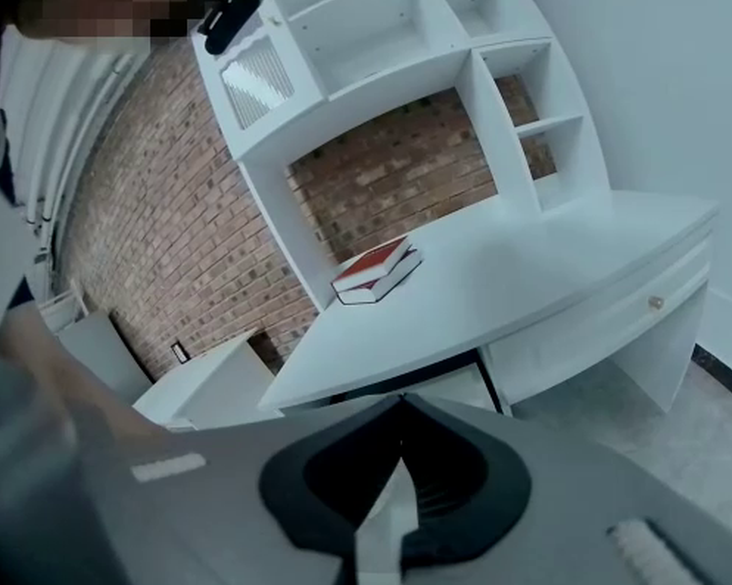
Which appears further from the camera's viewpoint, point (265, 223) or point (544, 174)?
point (265, 223)

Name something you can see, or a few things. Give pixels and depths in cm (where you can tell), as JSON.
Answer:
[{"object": "brick wall", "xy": [152, 236]}, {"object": "white desk", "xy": [561, 265], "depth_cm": 27.0}]

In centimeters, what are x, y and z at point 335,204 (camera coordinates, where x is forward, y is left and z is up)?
(84.7, 12.7, 34.4)

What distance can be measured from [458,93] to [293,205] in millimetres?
687

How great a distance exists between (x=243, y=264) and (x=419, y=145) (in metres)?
0.918

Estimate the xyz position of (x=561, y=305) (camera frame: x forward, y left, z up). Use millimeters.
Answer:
(219, -247, -19)

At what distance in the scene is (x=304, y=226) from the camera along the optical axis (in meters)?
0.767

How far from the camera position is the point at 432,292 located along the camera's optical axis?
16.99 inches

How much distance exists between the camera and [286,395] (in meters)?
0.361

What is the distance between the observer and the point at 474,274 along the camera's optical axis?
40.3 cm

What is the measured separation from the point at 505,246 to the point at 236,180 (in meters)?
1.059

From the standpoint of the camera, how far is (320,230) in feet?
2.947

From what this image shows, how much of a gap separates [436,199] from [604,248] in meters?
0.625

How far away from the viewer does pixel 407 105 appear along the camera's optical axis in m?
0.660

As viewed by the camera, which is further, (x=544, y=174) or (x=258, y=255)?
(x=258, y=255)

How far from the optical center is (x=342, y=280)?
0.574 m

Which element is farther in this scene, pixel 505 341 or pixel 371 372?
pixel 371 372

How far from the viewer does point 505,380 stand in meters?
0.291
